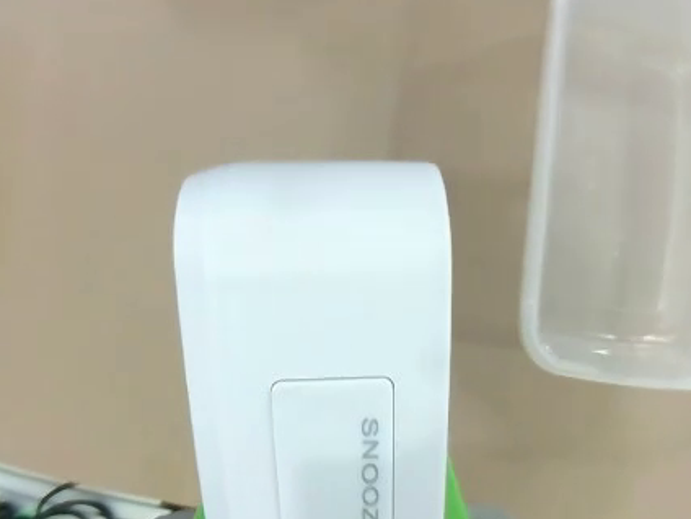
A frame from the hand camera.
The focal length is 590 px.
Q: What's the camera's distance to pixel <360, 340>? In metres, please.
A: 0.089 metres
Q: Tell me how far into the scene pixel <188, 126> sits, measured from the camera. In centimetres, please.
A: 51.7 centimetres
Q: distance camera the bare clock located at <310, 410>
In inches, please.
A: 3.6 inches
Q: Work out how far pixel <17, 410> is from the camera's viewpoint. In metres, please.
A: 0.535 metres
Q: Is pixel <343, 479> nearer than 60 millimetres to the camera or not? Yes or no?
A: no
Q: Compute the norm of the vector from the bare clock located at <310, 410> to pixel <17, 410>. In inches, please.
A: 22.4 inches
